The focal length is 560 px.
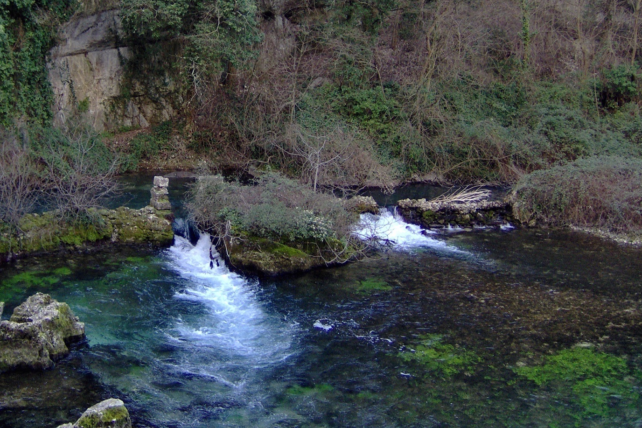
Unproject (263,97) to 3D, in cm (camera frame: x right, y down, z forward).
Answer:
(-212, -434, 2066)

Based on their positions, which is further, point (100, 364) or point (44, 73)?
point (44, 73)

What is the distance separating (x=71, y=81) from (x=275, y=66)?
734 centimetres

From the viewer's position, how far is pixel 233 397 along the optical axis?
25.3 feet

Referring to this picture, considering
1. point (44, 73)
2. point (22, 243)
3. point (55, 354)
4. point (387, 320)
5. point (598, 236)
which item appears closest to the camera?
point (55, 354)

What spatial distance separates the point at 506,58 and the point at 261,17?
1036cm

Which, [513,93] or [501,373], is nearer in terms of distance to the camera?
[501,373]

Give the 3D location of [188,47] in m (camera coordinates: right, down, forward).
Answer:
(-4.52, -5.66, 18.94)

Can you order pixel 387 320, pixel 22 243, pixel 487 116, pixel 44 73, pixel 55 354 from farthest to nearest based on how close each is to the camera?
pixel 487 116, pixel 44 73, pixel 22 243, pixel 387 320, pixel 55 354

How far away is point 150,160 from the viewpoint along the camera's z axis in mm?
20734

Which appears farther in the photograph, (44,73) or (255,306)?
(44,73)

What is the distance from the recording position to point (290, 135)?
19.2m

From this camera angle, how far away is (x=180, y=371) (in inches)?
327

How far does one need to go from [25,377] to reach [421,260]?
8706 millimetres

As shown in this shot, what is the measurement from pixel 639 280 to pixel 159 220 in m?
11.3

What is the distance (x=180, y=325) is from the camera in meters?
9.88

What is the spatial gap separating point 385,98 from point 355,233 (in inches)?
358

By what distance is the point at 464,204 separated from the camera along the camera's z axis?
53.9 ft

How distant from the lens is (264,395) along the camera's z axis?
25.5 ft

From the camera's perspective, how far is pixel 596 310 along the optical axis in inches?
424

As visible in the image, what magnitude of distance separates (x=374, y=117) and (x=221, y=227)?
9.73 m

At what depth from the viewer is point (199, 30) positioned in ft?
60.6

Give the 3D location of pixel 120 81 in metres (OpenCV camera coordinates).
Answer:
(-7.73, -5.08, 21.38)
